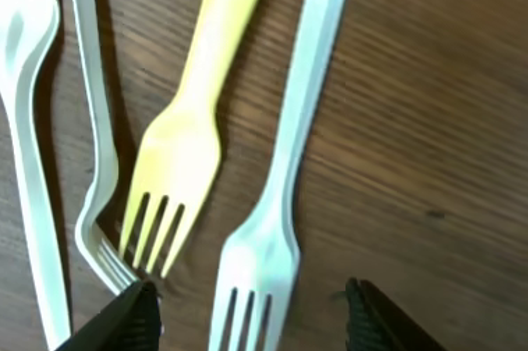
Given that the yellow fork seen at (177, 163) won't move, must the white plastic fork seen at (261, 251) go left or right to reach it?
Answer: left
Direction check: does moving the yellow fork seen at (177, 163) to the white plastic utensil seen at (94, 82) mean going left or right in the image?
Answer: left
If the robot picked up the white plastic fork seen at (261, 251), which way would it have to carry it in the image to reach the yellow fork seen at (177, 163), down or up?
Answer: up
